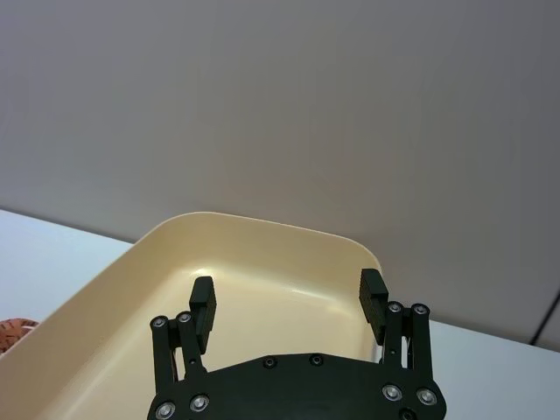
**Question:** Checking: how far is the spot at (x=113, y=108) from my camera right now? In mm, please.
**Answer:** 383 mm

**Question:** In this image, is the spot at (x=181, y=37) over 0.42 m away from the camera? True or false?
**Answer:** false

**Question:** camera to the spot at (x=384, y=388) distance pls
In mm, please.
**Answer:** 105 mm

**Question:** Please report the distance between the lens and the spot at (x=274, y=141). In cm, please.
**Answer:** 33.8 cm

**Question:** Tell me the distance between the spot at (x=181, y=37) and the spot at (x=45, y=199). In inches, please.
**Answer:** 14.2 in

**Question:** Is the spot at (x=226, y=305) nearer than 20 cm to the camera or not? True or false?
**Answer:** false

